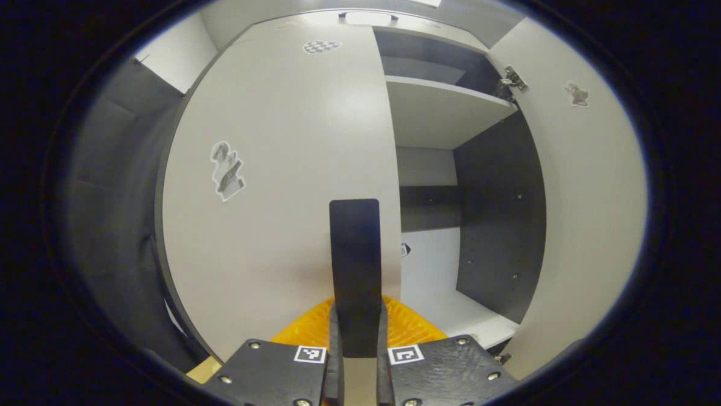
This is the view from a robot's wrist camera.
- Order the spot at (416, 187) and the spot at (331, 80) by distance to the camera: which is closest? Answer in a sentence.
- It looks like the spot at (331, 80) is nearer.
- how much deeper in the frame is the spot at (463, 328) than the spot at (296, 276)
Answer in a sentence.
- It's 13.5 centimetres farther away.
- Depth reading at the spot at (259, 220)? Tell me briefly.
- 13.3 centimetres from the camera.
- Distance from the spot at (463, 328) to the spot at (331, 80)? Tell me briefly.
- Approximately 48.9 centimetres.
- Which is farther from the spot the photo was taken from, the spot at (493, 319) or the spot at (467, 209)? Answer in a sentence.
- The spot at (467, 209) lies farther out.
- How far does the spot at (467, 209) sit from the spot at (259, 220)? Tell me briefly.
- Roughly 44.3 centimetres in a straight line.
